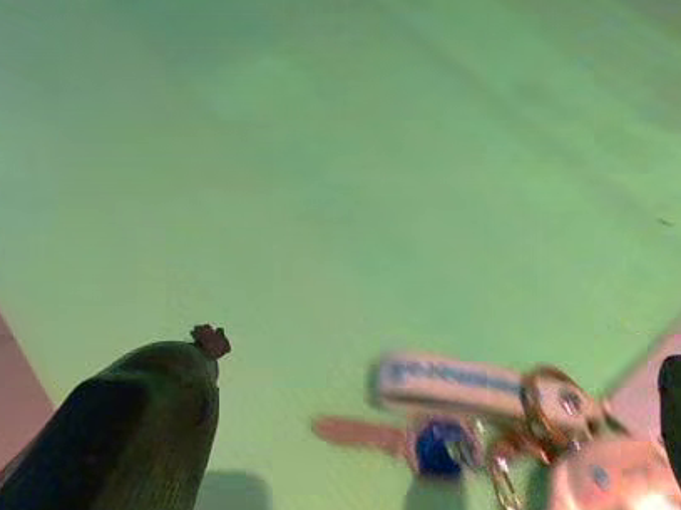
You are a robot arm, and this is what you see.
The point at (59,261) — depth (m)? Tell me briefly. Roughly 0.225 meters.
The pale pink charm at (618,505) — depth (m)? Tell me briefly. Roughly 0.160 meters.
The blue-headed key at (434,445) — depth (m)? Tell me briefly. Roughly 0.184 meters.
The white label tag at (450,380) — depth (m)? Tell me briefly. Roughly 0.190 meters.
The point at (281,69) — depth (m)? Tell me briefly. Roughly 0.303 meters.
The point at (668,114) — depth (m)? Tell me briefly. Roughly 0.310 meters.
Need depth of the point at (10,56) from the camera. In m, please. Tell me briefly. Estimated at 0.296 meters.
In terms of distance from the camera, by what margin does the point at (614,0) exceed the point at (534,464) (m)? Tell me briefly. About 0.198 meters further away.
